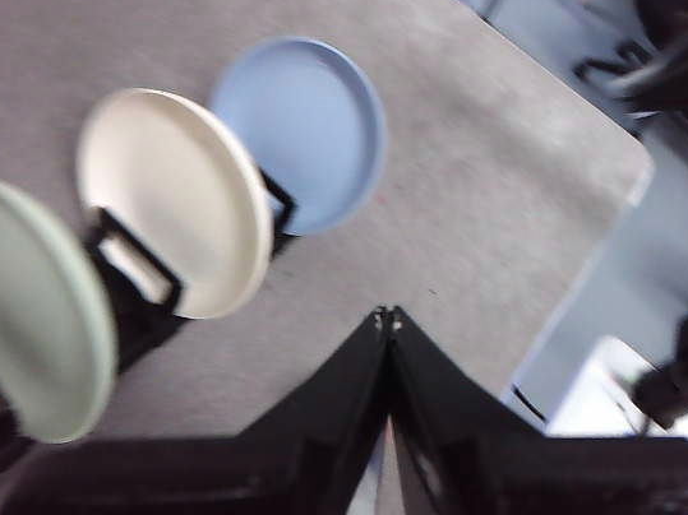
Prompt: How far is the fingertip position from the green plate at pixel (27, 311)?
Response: around 36.9 cm

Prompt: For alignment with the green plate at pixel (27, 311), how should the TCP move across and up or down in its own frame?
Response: 24.8 cm left and 13.5 cm down

